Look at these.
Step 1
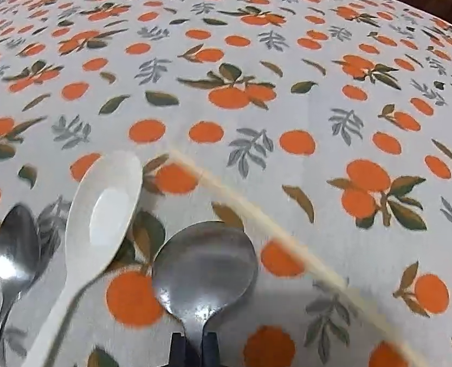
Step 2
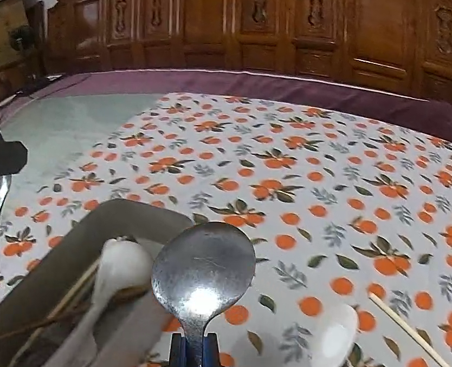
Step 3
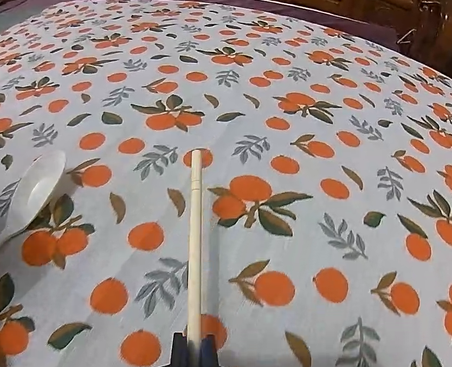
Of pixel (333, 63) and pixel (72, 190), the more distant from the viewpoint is pixel (333, 63).
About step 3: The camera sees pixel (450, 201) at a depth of 237 mm.
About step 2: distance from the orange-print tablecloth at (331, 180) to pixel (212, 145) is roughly 198 mm
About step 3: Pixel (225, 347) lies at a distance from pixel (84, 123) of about 217 mm.
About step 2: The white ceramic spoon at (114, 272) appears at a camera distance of 284 mm.
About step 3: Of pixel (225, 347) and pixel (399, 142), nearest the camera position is pixel (225, 347).
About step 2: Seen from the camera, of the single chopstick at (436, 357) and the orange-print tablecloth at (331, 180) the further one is the orange-print tablecloth.
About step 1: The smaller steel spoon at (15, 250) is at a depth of 129 mm.
